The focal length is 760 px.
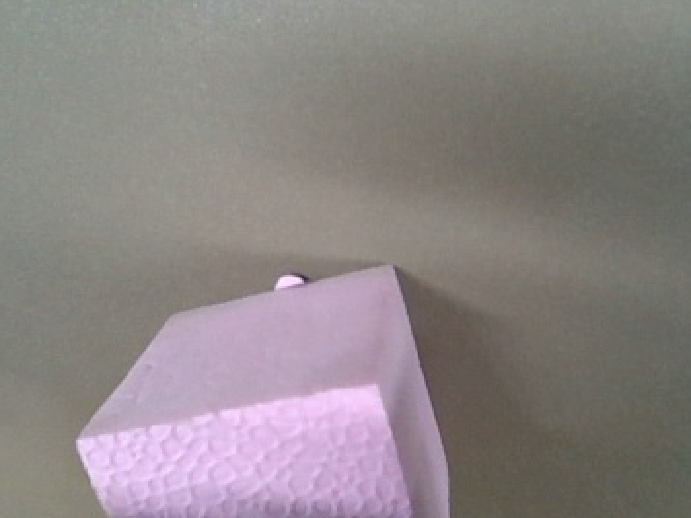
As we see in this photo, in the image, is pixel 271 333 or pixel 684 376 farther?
pixel 684 376

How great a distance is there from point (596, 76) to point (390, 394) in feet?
0.282

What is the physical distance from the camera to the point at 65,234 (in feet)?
0.632

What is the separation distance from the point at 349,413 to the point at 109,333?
0.095 metres

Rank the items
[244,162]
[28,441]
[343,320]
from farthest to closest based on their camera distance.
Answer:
[28,441]
[244,162]
[343,320]

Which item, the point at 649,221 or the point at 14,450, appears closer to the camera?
the point at 649,221

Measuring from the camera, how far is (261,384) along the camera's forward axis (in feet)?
0.458

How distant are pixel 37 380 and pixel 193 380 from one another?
0.260 ft

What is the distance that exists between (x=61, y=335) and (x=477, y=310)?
11.1 cm

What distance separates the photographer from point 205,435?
0.135m

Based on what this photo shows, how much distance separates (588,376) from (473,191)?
0.056 m

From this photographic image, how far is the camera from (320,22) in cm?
17.0

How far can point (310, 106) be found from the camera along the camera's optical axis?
0.576 feet

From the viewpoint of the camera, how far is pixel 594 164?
0.173 metres

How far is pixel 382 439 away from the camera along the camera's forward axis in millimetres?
131

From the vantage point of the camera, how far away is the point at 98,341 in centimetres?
20.1

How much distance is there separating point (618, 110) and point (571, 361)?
0.062 m

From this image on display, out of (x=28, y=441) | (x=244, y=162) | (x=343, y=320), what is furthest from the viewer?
(x=28, y=441)

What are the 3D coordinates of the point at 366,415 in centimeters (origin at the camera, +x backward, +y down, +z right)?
(-13.0, 2.7, 0.4)

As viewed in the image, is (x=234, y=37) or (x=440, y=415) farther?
(x=440, y=415)

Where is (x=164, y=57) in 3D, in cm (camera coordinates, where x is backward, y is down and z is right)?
(-17.6, -4.6, -4.2)

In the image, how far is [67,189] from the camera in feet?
0.619

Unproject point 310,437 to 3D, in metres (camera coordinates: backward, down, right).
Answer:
(-0.132, 0.032, -0.006)
